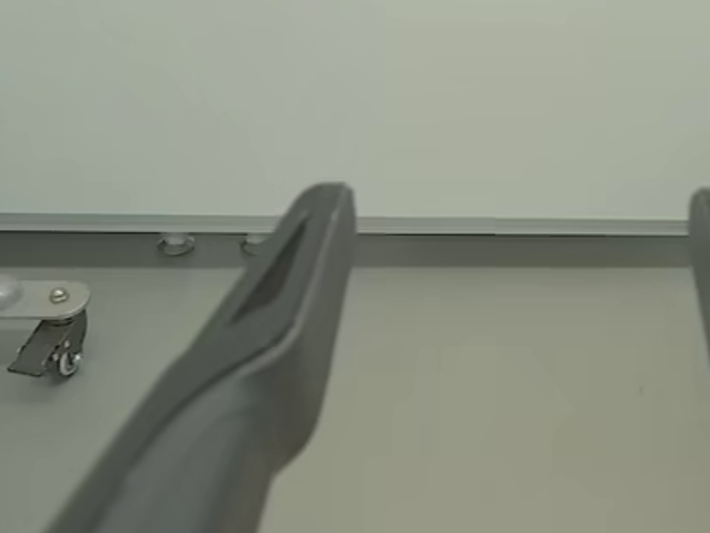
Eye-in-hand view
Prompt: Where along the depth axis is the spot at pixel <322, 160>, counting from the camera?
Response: 33 in.

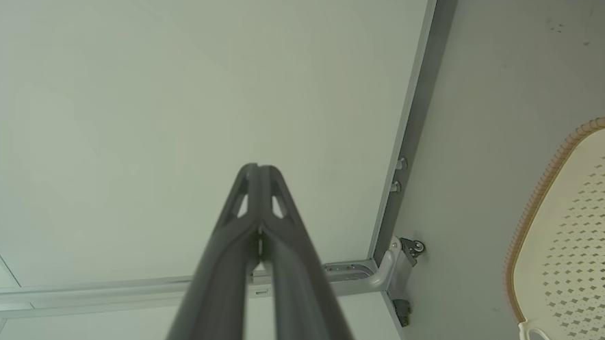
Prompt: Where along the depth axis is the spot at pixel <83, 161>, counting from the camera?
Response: 30 in.

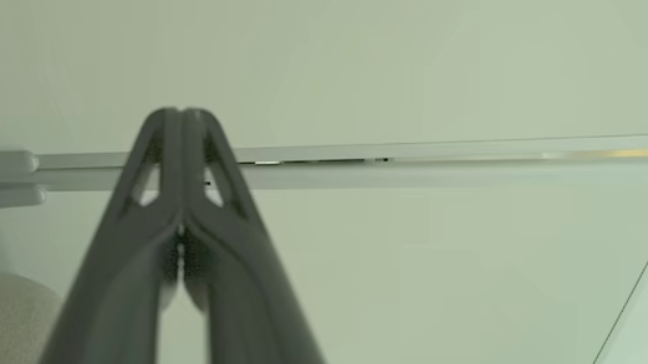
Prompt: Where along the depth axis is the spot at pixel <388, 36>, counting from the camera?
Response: 32 in.

